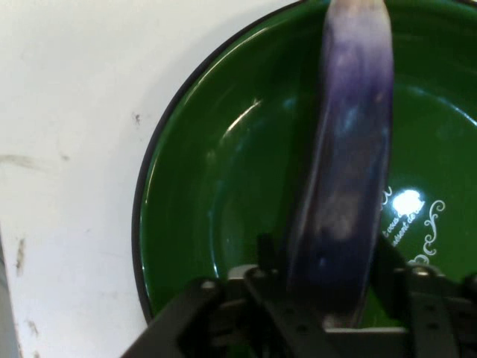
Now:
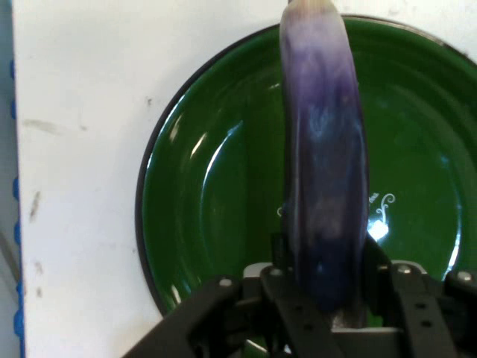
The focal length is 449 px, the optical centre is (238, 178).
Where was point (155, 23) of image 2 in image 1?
[133, 23]
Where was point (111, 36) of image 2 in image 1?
[84, 46]
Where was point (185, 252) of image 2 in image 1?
hidden
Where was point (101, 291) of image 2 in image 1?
[108, 348]
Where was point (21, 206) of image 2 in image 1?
[5, 258]
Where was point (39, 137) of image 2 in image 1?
[15, 175]
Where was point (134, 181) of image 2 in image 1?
[131, 215]
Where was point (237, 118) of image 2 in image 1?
[243, 128]
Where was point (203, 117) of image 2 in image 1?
[202, 133]
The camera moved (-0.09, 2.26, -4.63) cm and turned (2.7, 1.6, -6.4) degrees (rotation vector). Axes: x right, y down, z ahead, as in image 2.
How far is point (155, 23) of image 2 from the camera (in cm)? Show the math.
Match in image 1: (133, 23)
Lens distortion: small
Without the rotation = (133, 23) rotated by (-2.7, -1.6, 6.4) degrees = (138, 34)
Parallax in x = 138 - 155 = -17 px
Pixels from centre = 138 - 238 = -100 px
Depth = (focal length * move right - pixels from centre * move ahead) / parallax = (449 * (-0.09) - (-100) * (-4.63)) / (-17) = (-40.41 - 463) / (-17) = -503.41 / (-17) = 29.6 cm
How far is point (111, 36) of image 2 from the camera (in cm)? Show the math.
Match in image 1: (84, 46)
Lens distortion: small
Without the rotation = (84, 46) rotated by (-2.7, -1.6, 6.4) degrees = (87, 51)
Parallax in x = 87 - 111 = -24 px
Pixels from centre = 87 - 238 = -151 px
Depth = (focal length * move right - pixels from centre * move ahead) / parallax = (449 * (-0.09) - (-151) * (-4.63)) / (-24) = (-40.41 - 699.13) / (-24) = -739.54 / (-24) = 30.8 cm
